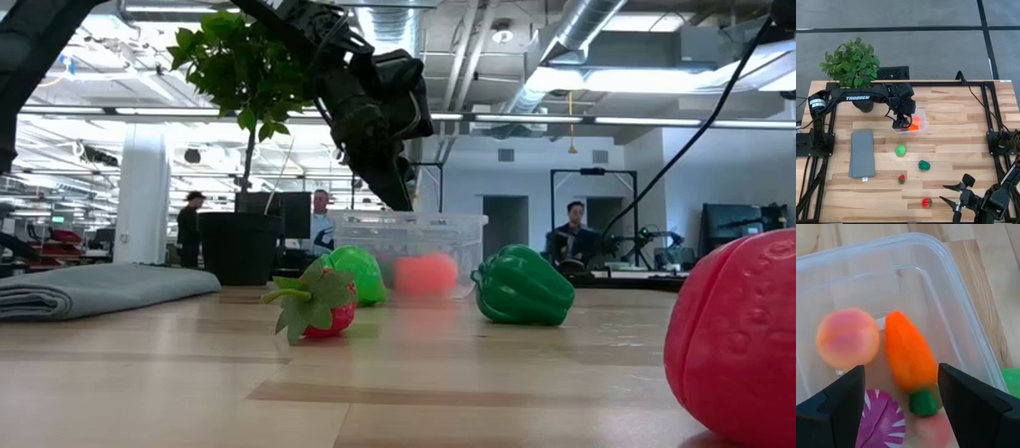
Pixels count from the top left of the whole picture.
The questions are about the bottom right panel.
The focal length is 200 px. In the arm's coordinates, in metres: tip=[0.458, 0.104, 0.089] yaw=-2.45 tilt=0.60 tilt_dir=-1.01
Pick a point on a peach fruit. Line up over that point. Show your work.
Peach fruit: at (848, 339)
Where the gripper would land: (885, 379)
Gap right in the image: about -0.032 m
Gap up in the image: about 0.028 m
Image right, in the arm's axes = (cos(yaw), sin(yaw)) = (cos(-2.45), sin(-2.45)) = (-0.770, -0.638)
Image up, in the arm's axes = (-sin(yaw), cos(yaw)) = (0.638, -0.770)
Move = gap right * image right + gap up * image up = -0.032 * (-0.770, -0.638) + 0.028 * (0.638, -0.770) = (0.043, -0.001) m
Goal = tip + move = (0.458, 0.104) + (0.043, -0.001) = (0.501, 0.103) m
Distance to move = sqrt(0.043^2 + (-0.001)^2) = 0.043 m
Lined up to begin with (within 0.02 m)? 0.043 >= 0.02, so no
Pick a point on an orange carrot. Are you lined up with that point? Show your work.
Orange carrot: at (908, 357)
Where the gripper would land: (885, 379)
Gap right in the image: about 0.016 m
Gap up in the image: about 0.016 m
Image right, in the arm's axes = (cos(yaw), sin(yaw)) = (cos(-2.45), sin(-2.45)) = (-0.770, -0.638)
Image up, in the arm's axes = (-sin(yaw), cos(yaw)) = (0.638, -0.770)
Move = gap right * image right + gap up * image up = 0.016 * (-0.770, -0.638) + 0.016 * (0.638, -0.770) = (-0.002, -0.023) m
Goal = tip + move = (0.458, 0.104) + (-0.002, -0.023) = (0.456, 0.081) m
Distance to move = sqrt((-0.002)^2 + (-0.023)^2) = 0.023 m
Lined up (within 0.02 m)? 0.023 >= 0.02, so no
